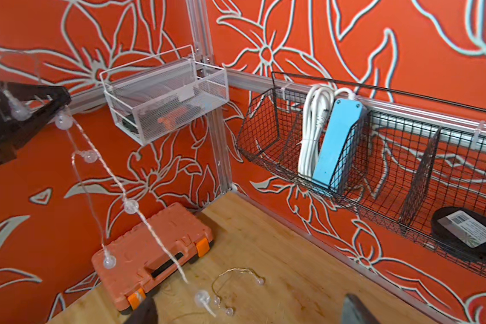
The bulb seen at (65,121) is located 343 mm from the end effector's fingertips.
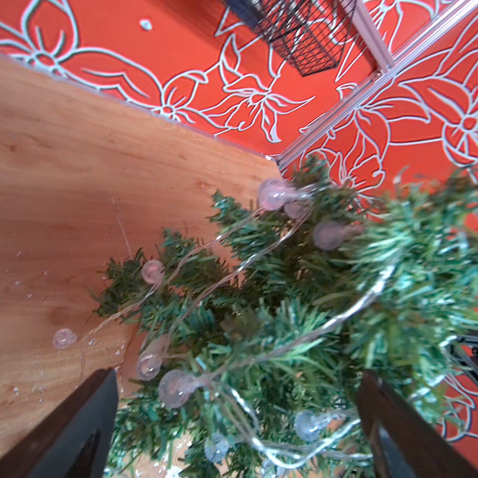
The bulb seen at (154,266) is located 133 mm from the end effector's fingertips.
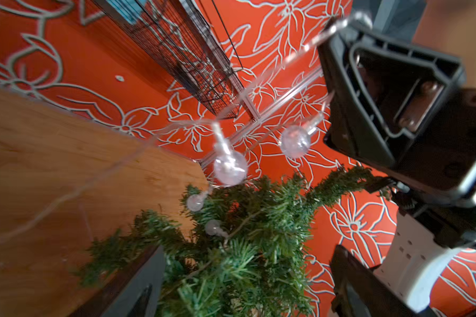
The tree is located 107 mm from the end effector's fingertips.
